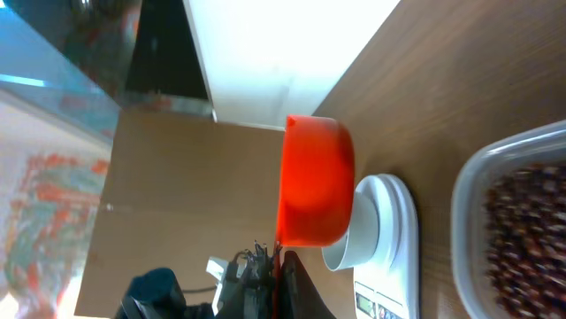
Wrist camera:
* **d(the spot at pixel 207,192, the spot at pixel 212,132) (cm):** 25
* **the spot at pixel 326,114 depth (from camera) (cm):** 84
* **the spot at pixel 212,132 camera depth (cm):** 121
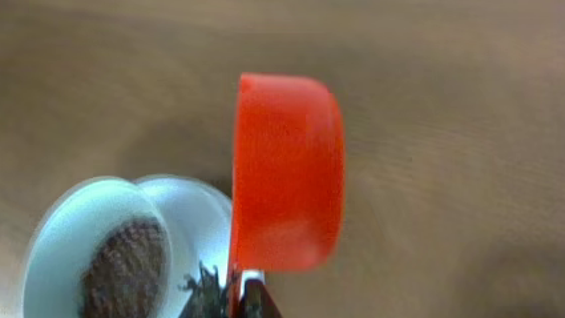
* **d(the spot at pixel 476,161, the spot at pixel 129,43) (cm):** 35
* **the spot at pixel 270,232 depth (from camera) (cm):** 10
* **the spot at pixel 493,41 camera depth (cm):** 31
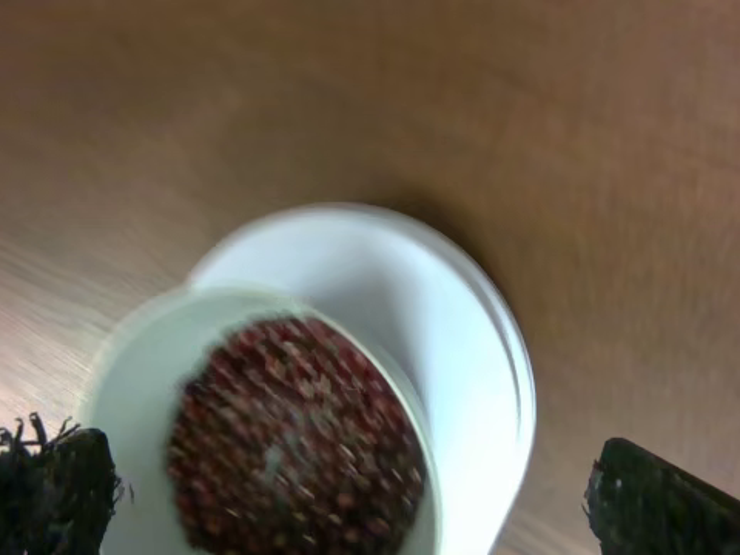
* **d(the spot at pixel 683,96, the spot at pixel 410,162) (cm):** 10
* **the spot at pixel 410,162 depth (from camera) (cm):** 21
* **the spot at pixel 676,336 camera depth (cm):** 18
